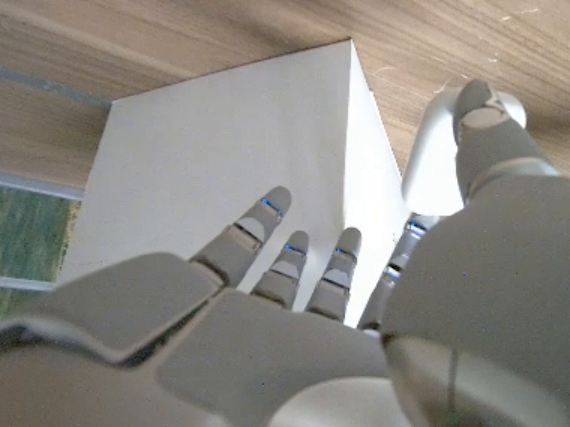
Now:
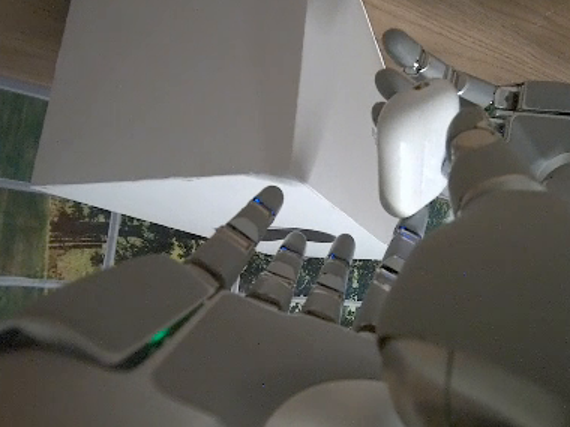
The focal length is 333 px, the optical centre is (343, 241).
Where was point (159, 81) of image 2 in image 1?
[195, 211]
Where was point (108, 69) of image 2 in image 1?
[142, 194]
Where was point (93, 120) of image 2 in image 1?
[123, 245]
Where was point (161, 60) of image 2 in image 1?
[197, 190]
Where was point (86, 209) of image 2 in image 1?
hidden
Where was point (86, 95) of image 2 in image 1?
[117, 218]
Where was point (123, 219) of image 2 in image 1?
hidden
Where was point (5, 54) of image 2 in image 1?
[28, 160]
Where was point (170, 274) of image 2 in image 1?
on the gripper
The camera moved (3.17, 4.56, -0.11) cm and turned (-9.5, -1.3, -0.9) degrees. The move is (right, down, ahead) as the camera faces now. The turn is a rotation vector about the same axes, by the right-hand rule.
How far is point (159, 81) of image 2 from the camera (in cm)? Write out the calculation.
In image 1: (195, 211)
Lens distortion: small, but non-square pixels can throw off triangulation
Depth ~ 24.6 cm
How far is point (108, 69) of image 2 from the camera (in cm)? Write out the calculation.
In image 1: (142, 194)
Lens distortion: small, but non-square pixels can throw off triangulation
Depth ~ 27.0 cm
